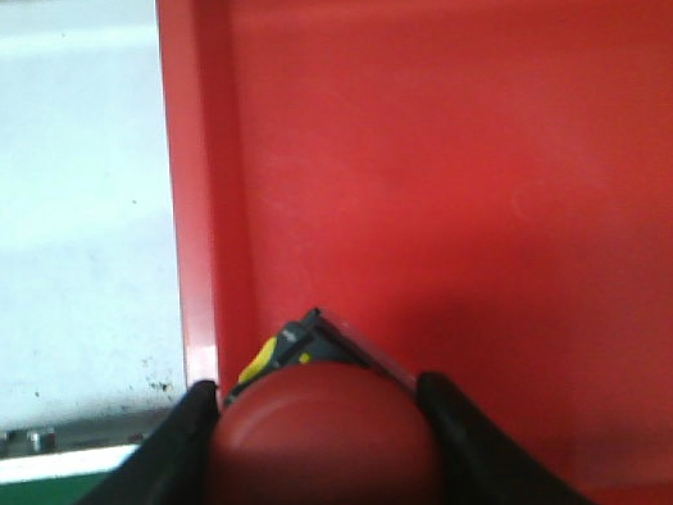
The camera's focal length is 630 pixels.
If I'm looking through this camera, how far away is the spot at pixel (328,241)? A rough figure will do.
25 cm

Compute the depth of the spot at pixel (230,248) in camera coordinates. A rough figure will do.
23 cm

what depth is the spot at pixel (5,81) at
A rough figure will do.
26 cm

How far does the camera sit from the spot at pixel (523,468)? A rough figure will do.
8 cm

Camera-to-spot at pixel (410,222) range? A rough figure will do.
25 cm

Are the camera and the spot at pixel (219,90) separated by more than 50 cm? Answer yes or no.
no

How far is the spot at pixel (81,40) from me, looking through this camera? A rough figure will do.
26 cm

